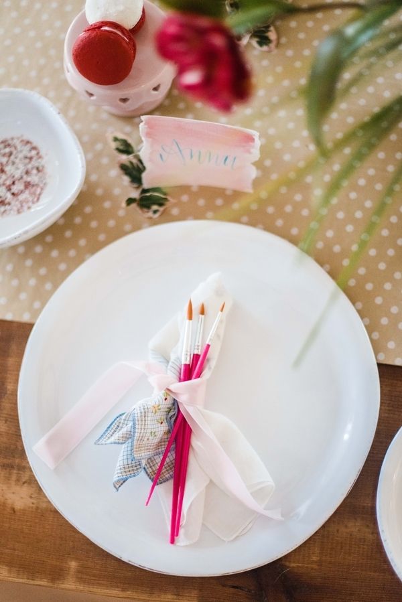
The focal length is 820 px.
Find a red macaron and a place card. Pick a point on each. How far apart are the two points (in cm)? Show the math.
Red macaron: pixel (104, 53), depth ≈ 61.2 cm
Place card: pixel (197, 154), depth ≈ 63.4 cm
Offset across the image ≈ 10.0 cm
Depth offset = 63.4 - 61.2 = 2.2 cm
Total distance = √(offset across the image² + depth offset²) = √(10.0² + 2.2²) = 10.2 cm
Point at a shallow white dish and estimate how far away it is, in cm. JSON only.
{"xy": [256, 339], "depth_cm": 63.2}
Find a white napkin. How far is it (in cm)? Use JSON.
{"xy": [228, 434], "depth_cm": 59.8}
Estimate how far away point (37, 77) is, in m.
0.735
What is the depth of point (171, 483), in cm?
59.5
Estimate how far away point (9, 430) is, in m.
0.641
